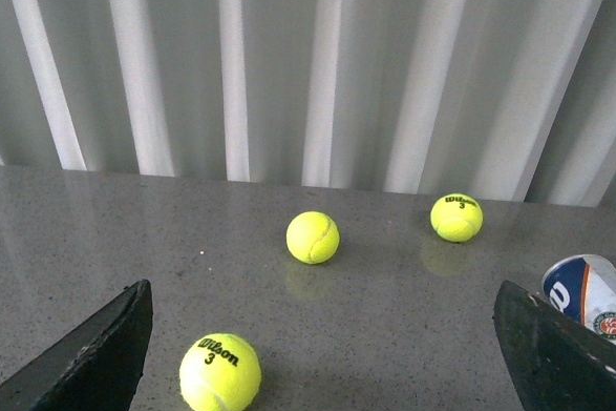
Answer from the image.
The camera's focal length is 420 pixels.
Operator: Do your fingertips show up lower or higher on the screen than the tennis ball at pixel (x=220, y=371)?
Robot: higher
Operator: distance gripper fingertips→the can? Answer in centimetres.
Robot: 43.7
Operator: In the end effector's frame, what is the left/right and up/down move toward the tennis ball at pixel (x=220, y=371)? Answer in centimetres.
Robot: 5.7 to the left, 20.5 down
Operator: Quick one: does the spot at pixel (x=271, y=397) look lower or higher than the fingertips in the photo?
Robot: lower
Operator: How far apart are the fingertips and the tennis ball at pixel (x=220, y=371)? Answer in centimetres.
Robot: 25.7
